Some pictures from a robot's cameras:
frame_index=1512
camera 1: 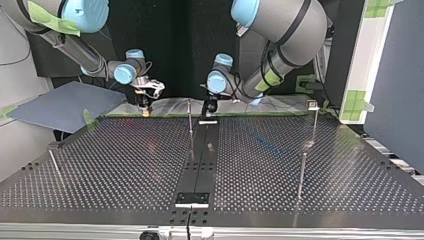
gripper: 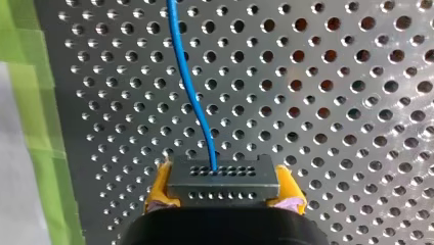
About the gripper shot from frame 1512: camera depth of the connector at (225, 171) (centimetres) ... 11.6
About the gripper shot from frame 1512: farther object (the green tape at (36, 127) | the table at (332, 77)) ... green tape
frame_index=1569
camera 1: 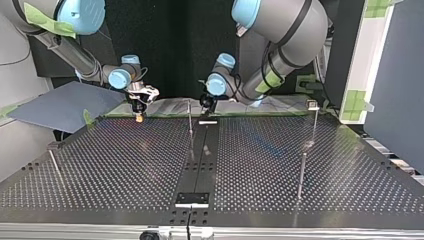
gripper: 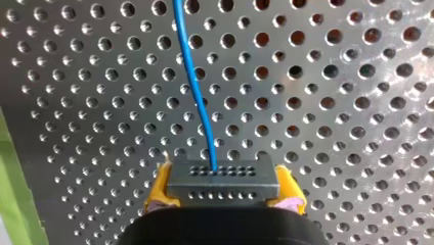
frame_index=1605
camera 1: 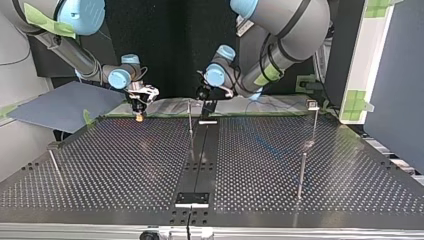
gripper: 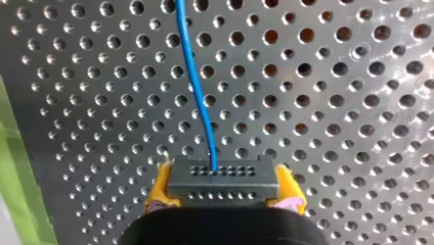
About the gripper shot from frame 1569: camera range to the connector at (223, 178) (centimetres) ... 11.4
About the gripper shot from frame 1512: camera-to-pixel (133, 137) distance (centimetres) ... 26.1
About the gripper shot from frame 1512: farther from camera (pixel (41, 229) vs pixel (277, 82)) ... pixel (41, 229)
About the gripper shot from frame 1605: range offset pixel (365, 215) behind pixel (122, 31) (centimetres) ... 3.4
